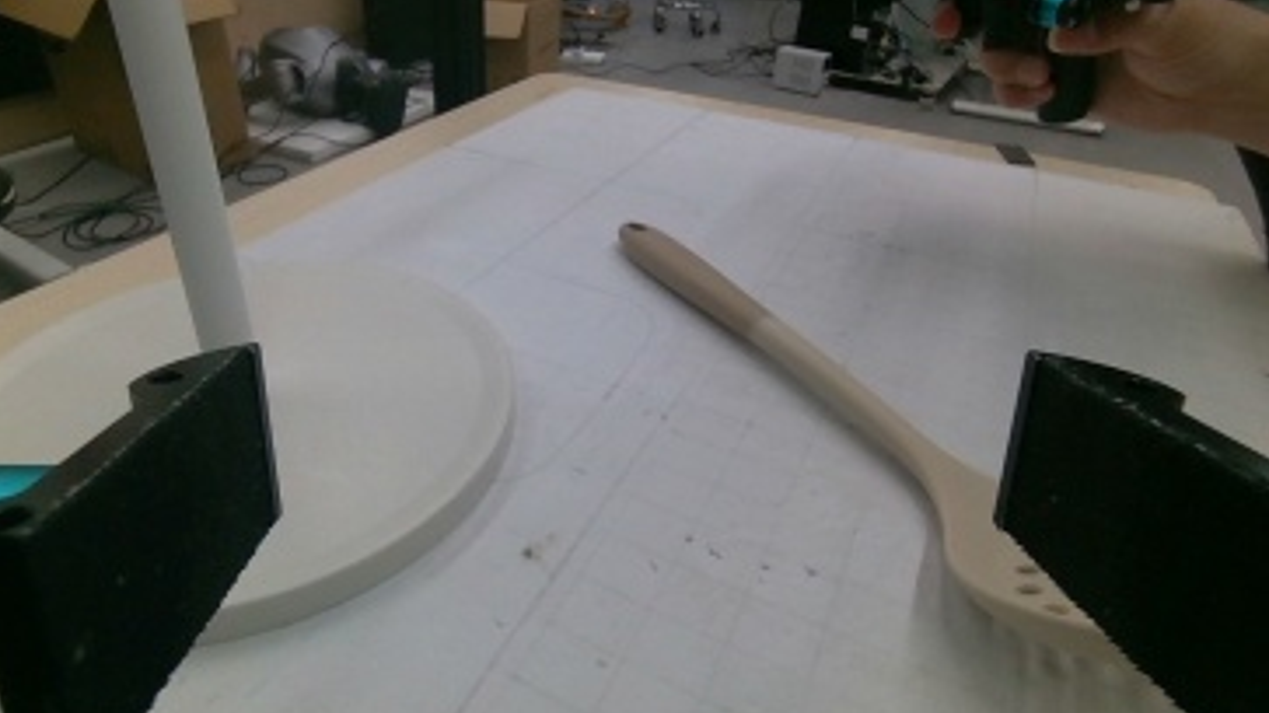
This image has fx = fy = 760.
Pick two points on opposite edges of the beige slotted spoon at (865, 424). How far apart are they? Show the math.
Physical span ≈ 23.5 cm
Opposite edges: (691, 251), (1103, 660)
Apparent span = √((1103 - 691)² + (660 - 251)²) = 581 px
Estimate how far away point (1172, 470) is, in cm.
6.8
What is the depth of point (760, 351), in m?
0.345
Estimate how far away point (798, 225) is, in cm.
45.9
